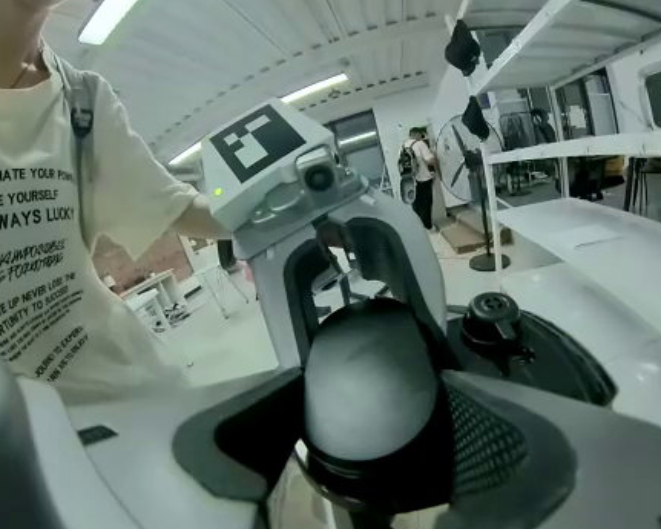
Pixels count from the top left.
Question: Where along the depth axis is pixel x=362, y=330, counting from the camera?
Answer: About 101 mm from the camera.

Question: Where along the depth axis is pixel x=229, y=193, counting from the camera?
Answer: About 140 mm from the camera.

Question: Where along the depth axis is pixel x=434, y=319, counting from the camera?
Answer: About 106 mm from the camera.

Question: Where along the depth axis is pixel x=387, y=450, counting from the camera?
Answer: About 62 mm from the camera.

